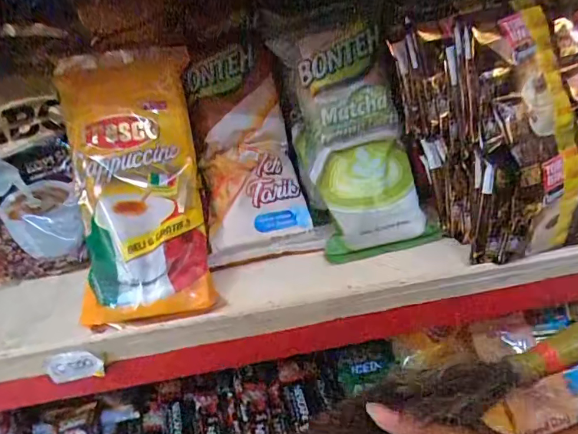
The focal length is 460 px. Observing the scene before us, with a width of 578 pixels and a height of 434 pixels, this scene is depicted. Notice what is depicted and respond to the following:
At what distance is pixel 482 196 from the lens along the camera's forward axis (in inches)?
16.11

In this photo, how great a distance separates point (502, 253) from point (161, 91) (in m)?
0.356

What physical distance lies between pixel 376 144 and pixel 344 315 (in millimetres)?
185

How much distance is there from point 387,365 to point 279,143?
0.458 meters

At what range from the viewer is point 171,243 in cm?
42.9

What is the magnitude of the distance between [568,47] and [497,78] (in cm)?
11.3

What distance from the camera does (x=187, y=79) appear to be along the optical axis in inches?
18.41

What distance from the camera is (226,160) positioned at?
0.496 meters

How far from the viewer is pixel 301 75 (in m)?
0.457

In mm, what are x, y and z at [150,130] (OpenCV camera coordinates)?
(-134, -84, 442)

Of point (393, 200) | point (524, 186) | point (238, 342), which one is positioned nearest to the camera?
point (524, 186)

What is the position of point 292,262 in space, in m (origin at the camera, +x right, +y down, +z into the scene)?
(0.004, 0.047, 0.471)

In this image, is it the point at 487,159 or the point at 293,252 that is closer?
the point at 487,159

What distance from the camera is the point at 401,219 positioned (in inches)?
18.51

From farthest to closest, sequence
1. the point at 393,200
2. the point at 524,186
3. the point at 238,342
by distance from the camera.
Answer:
the point at 393,200 > the point at 238,342 > the point at 524,186

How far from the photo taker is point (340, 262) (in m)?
0.462

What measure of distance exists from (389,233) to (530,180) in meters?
0.141

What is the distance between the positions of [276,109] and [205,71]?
0.278ft

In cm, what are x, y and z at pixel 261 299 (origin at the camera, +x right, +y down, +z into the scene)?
(-2.6, 7.8, 43.4)

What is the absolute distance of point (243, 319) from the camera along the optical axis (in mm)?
409

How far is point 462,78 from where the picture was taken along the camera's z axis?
385 mm

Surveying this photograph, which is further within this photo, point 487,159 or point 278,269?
point 278,269

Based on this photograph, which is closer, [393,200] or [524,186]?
[524,186]
